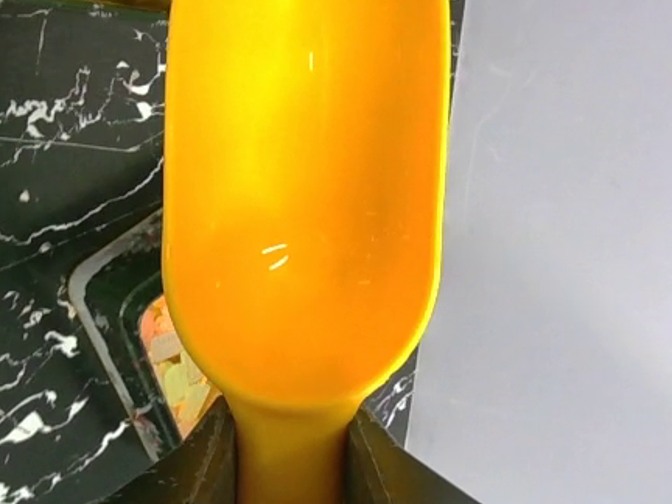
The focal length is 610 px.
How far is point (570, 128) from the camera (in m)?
0.501
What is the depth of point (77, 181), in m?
0.285
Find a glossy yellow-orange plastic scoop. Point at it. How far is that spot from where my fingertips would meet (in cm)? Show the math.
Where the fingertips would meet: pixel (289, 408), depth ~ 14.9 cm
Glossy yellow-orange plastic scoop: pixel (310, 53), depth ~ 10.9 cm
Ahead = object depth - fingertip depth = 10.9 - 14.9 = -4.0 cm
Right of the fingertips ~ 0.4 cm
Down from the fingertips ~ -6.9 cm
Distance = sqrt(ahead**2 + right**2 + down**2) = sqrt((-4.0)**2 + 0.4**2 + (-6.9)**2) = 8.0 cm
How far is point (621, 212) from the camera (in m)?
0.505
